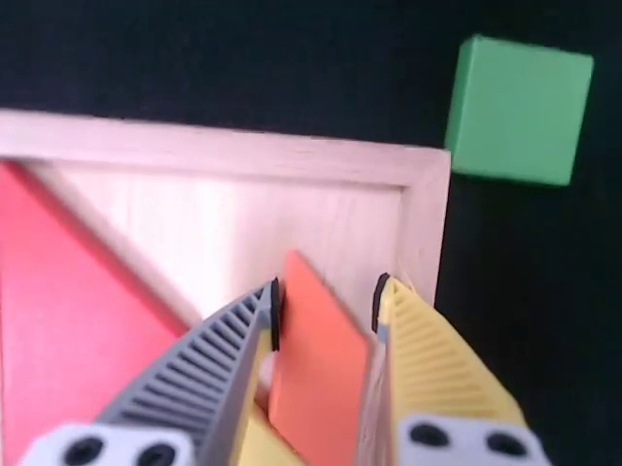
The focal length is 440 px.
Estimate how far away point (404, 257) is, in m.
0.131
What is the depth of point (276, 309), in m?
0.117
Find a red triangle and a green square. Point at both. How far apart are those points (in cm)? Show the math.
Red triangle: at (79, 321), depth: about 12.4 cm
Green square: at (520, 108), depth: about 12.0 cm
Difference in the image plane: about 13.5 cm
Depth difference = 12.4 - 12.0 = 0.4 cm
Straight-line distance = sqrt(difference in the image plane^2 + depth difference^2) = sqrt(13.5^2 + 0.4^2) = 13.5 cm
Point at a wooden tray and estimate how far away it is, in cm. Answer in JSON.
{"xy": [293, 160], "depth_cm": 12.3}
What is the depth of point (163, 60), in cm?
11.4
